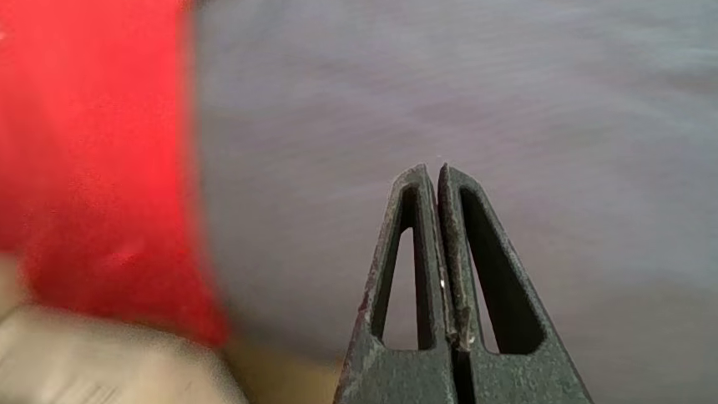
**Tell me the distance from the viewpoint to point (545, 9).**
0.401 meters

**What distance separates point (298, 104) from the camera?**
0.376 meters

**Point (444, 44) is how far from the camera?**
0.391 meters

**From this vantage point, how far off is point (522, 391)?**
0.076 meters

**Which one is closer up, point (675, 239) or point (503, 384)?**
point (503, 384)

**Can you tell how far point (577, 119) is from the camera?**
0.360 meters

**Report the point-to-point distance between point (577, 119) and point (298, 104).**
0.193 meters

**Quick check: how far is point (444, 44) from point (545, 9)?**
0.087 meters

